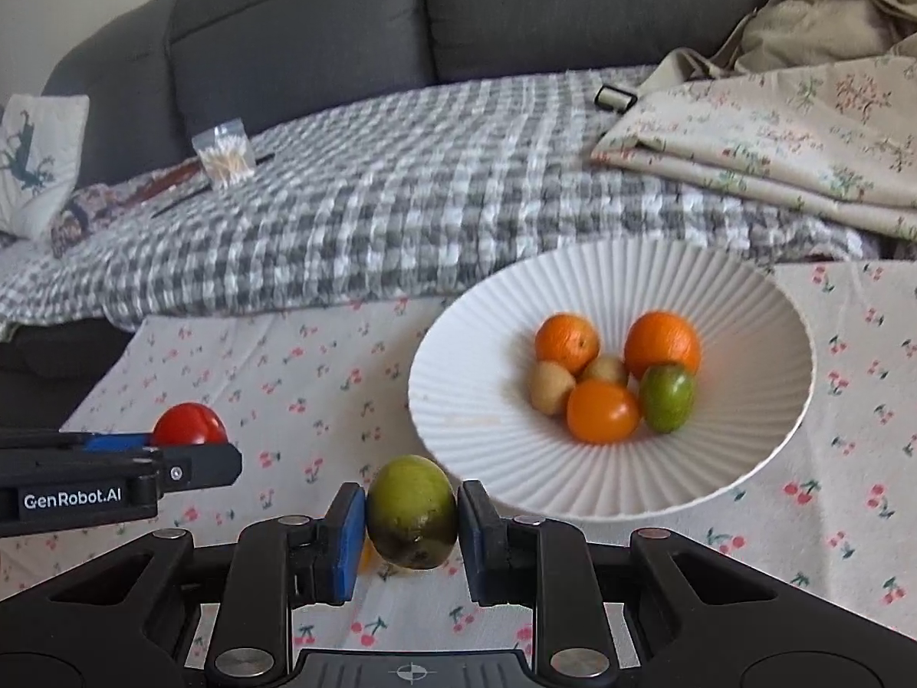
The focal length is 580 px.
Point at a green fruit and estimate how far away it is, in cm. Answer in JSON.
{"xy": [412, 510], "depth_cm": 12.5}
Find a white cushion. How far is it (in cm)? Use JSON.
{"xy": [25, 161], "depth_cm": 111.3}
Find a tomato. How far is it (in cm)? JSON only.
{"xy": [189, 425], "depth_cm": 23.5}
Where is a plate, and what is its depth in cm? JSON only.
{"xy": [757, 303], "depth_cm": 27.8}
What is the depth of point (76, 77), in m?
1.148
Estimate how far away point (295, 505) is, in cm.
32.0
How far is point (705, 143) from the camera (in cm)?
36.5
